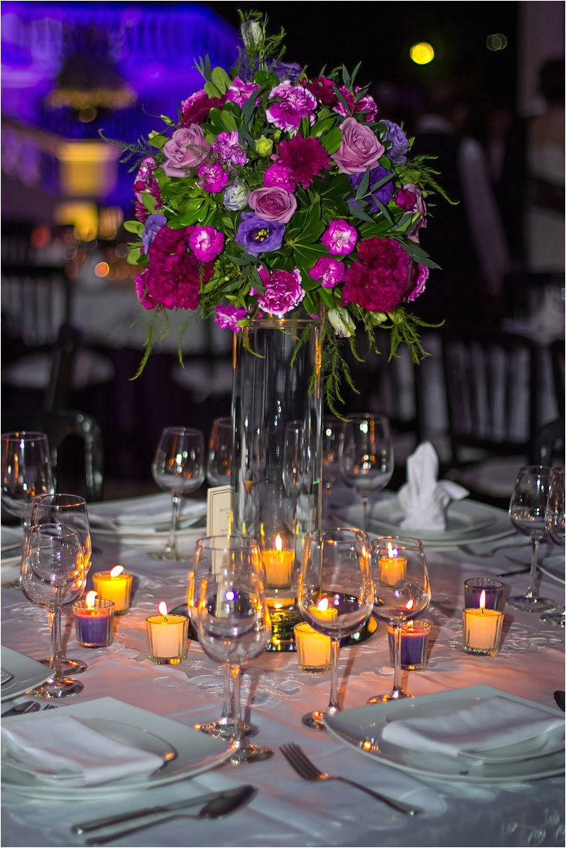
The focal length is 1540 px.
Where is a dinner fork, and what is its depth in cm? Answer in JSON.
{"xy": [317, 774], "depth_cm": 160.9}
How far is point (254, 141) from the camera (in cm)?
193.2
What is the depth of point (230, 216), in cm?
196.1
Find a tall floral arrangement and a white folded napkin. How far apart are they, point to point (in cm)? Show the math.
Tall floral arrangement: pixel (284, 205), depth ≈ 190.6 cm
White folded napkin: pixel (426, 492), depth ≈ 247.1 cm
Gap across the image ≈ 44.3 cm
Depth gap = 247.1 - 190.6 = 56.5 cm
Total distance = √(gap across the image² + depth gap²) = √(44.3² + 56.5²) = 71.8 cm
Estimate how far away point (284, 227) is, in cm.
193.0
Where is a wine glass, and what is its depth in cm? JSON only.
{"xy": [231, 620], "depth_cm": 163.2}
